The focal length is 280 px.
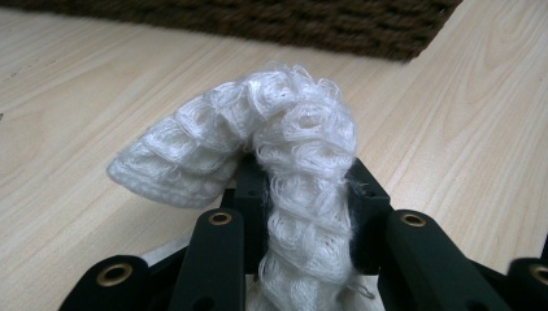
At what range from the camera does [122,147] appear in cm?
14.9

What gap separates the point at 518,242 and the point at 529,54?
0.159 meters

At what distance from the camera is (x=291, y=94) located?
79 millimetres

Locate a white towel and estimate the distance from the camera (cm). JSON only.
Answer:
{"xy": [259, 148], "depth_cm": 8.3}

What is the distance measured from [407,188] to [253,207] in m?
0.114

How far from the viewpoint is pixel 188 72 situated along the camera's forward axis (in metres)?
0.174

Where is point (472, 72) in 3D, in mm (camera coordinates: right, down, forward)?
(144, -60, 202)

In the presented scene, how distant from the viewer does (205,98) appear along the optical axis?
3.36 inches

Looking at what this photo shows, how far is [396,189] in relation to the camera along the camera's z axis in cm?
15.6

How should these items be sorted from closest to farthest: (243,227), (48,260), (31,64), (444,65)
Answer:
(243,227) < (48,260) < (31,64) < (444,65)

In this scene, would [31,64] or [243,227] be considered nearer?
[243,227]

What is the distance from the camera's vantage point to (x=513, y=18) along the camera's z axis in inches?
9.30

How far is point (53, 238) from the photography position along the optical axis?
12.6cm

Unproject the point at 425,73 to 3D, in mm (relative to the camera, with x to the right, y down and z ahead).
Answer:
(106, -57, 196)

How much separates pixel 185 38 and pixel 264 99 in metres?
0.137

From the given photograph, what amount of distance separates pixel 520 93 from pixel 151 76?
0.251m

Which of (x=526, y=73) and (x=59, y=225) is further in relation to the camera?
(x=526, y=73)

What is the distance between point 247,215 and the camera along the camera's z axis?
0.076m
